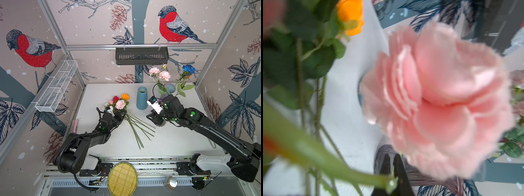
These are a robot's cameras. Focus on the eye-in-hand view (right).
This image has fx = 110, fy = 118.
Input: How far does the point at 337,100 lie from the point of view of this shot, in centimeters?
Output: 20.1 centimeters.
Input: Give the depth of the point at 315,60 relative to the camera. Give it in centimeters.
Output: 13.3 centimeters.
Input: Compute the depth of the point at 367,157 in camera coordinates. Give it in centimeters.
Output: 28.6 centimeters.
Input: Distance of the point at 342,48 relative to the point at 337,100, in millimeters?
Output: 90 millimeters.
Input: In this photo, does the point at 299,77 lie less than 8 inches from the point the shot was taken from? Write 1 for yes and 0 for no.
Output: 1
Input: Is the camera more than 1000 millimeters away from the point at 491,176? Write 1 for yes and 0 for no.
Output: 0
